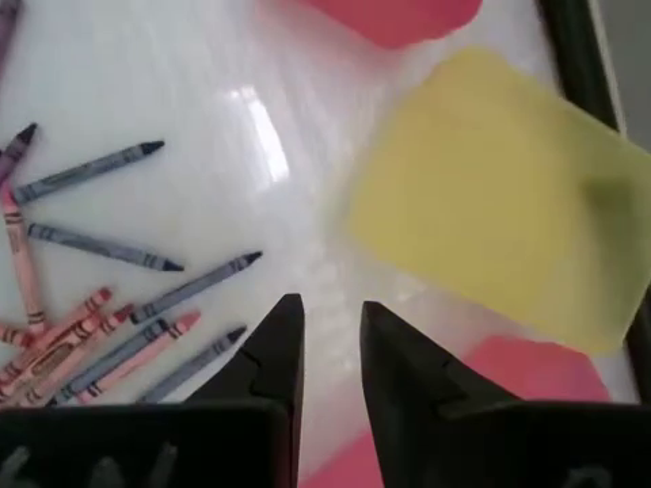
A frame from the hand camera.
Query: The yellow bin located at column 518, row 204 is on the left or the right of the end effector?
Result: Right
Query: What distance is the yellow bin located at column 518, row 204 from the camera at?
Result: About 30.9 cm
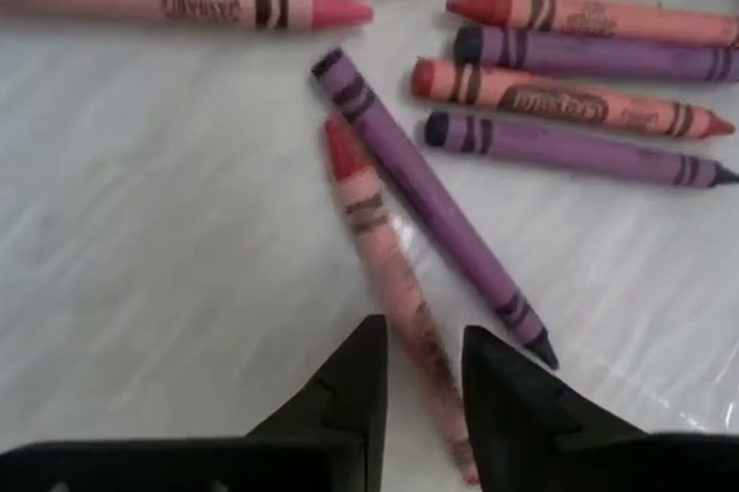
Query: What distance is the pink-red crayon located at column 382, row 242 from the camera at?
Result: About 10.7 cm
